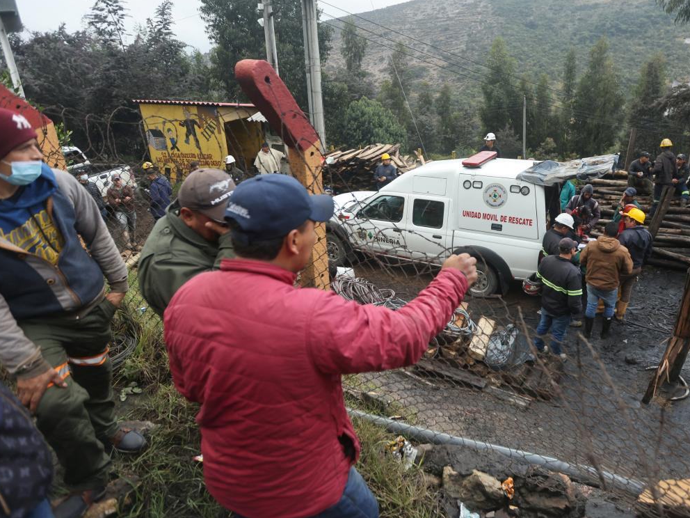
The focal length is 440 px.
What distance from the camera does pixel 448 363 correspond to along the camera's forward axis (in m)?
5.05

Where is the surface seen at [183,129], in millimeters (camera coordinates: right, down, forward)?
(-4493, -3590, 12425)

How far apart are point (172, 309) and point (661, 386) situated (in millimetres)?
5444

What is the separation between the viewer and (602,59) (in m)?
26.2

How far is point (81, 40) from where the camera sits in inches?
653

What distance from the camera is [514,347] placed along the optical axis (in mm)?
4979

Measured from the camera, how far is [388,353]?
3.95 ft

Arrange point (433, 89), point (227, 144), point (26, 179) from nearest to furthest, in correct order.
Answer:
point (26, 179) < point (227, 144) < point (433, 89)

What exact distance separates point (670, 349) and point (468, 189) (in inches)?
136

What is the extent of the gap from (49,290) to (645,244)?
6.99 m

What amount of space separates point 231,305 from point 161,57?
1860 cm

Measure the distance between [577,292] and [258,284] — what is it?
192 inches

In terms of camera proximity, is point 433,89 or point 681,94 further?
point 433,89

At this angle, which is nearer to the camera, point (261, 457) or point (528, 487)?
point (261, 457)

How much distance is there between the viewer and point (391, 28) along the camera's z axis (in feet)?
252

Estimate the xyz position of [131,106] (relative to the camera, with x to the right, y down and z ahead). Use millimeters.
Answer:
(-7061, -5063, 14837)

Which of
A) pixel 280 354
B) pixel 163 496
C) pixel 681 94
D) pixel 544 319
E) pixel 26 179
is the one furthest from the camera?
pixel 681 94

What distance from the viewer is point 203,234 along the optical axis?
2.07m

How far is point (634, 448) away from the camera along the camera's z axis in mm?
3984

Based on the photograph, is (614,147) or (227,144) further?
(614,147)

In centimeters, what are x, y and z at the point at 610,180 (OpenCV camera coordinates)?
(608, -179, 1004)

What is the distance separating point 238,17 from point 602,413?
22989mm

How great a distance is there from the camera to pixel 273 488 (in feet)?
4.32
